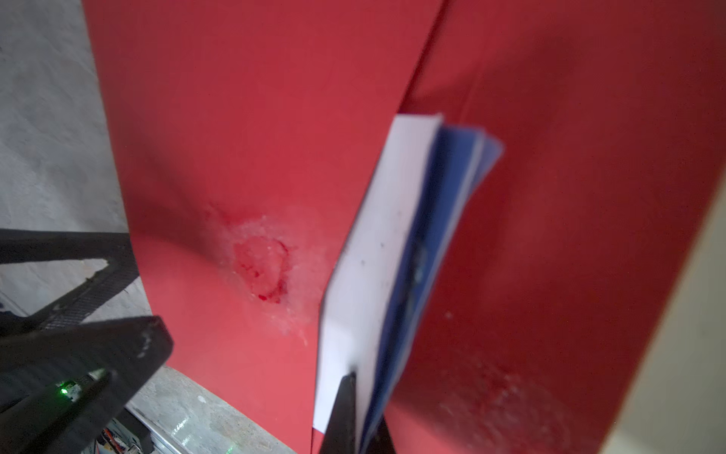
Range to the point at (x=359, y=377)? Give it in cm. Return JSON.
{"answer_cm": 8.4}
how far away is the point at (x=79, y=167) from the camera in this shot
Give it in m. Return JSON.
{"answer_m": 0.119}
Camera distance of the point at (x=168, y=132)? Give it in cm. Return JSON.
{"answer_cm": 8.4}
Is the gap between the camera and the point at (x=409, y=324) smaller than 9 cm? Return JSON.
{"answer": true}
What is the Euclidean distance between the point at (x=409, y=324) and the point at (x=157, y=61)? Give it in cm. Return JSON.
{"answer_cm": 10.3}
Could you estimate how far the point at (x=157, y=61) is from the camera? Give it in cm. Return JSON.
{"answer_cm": 7.5}
